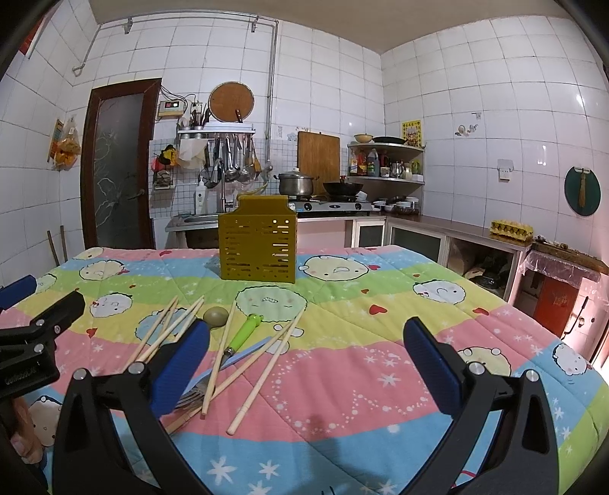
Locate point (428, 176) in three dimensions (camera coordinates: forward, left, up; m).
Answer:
(1.901, -1.151, 0.690)

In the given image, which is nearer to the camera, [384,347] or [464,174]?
[384,347]

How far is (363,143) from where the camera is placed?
6.502 feet

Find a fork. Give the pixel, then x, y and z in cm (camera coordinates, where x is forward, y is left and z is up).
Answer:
(190, 398), at (16.0, 10.2, -13.2)

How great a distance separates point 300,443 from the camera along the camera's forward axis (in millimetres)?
131

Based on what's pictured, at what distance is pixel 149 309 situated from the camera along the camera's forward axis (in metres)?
0.304

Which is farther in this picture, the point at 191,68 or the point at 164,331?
the point at 191,68

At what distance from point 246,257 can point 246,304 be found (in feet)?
0.387

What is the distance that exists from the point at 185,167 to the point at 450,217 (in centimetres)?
214.9

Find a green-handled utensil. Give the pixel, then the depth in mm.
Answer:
(243, 333), 269 mm

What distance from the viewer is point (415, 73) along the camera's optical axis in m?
1.707

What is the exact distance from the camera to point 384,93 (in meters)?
2.146

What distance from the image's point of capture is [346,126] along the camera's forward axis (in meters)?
2.052

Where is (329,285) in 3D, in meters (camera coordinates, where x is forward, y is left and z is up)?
(0.425, -0.044, -0.064)

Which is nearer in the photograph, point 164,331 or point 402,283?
point 164,331

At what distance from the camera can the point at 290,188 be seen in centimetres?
155.3

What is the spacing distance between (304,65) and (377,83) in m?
0.942

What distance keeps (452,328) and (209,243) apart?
1254 millimetres

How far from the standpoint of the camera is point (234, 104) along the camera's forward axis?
152.5cm
